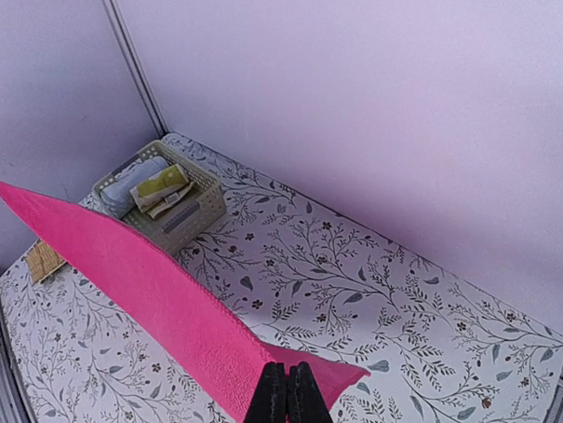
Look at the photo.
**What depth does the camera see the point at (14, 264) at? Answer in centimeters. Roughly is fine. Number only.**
66

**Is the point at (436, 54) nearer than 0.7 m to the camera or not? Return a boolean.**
true

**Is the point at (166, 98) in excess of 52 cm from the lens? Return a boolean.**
true

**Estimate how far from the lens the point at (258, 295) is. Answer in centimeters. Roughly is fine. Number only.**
51

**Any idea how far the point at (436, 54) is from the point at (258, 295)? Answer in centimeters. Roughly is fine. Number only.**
43

